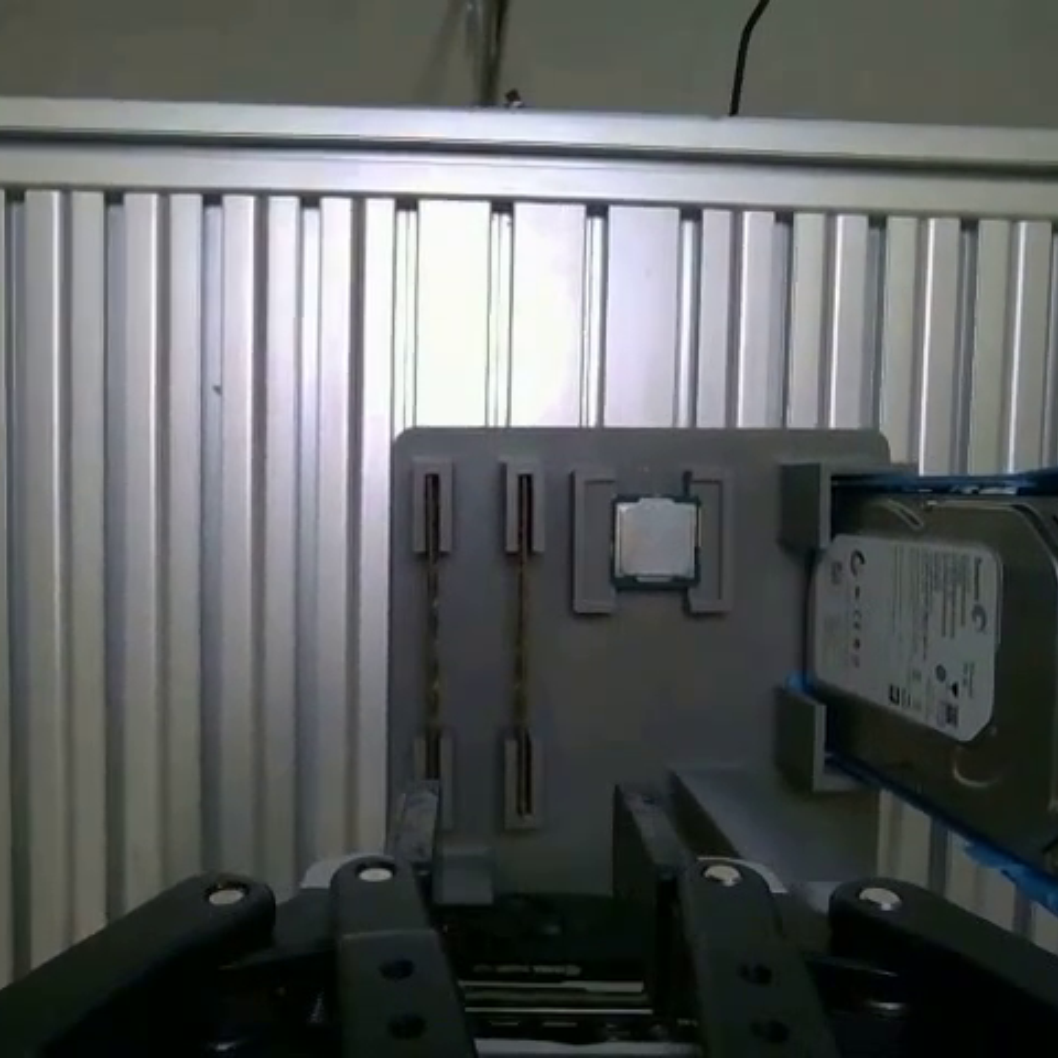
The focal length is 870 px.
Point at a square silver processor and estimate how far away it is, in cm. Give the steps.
Pixel: (653, 527)
Edges: (656, 497), (656, 585)
Apparent span = 585 − 497 = 88 px
Physical span ≈ 3.5 cm
Depth = focal length × physical span / apparent span = 870 × 3.5 / 88 = 34.6 cm
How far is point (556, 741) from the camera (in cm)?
36.2
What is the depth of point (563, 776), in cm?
36.3
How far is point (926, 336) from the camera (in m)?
0.366
